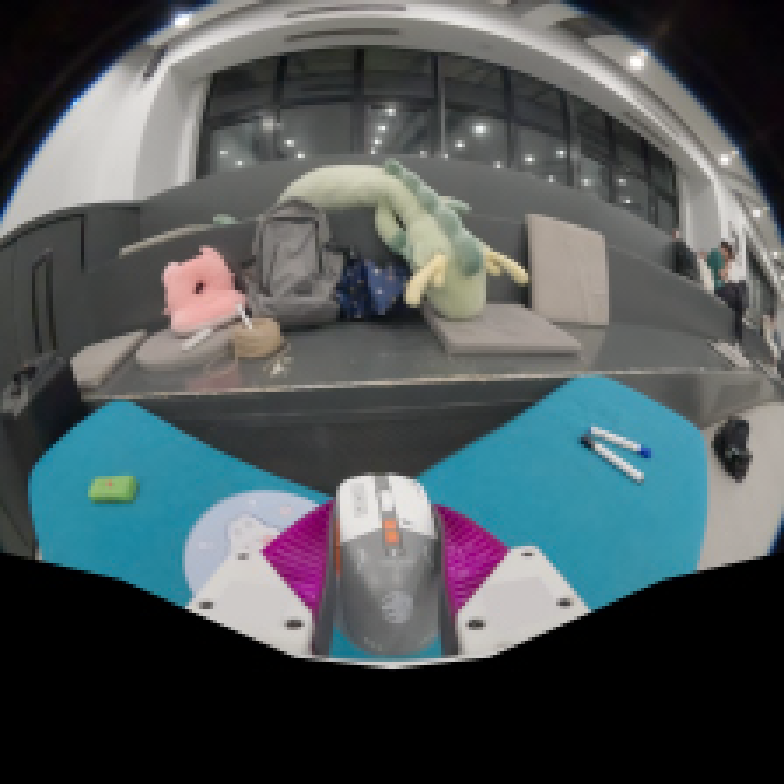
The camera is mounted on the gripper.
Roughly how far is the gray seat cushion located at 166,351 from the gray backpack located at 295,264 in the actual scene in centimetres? 50.1
